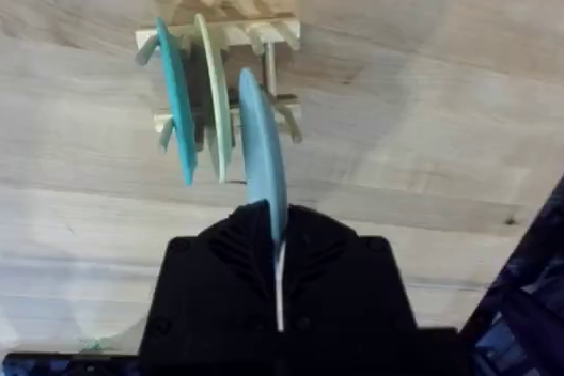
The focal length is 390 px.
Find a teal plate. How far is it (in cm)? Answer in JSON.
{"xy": [171, 60], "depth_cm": 22.3}
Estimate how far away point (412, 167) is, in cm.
40.2
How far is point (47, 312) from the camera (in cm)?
44.4
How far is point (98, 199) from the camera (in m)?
0.377
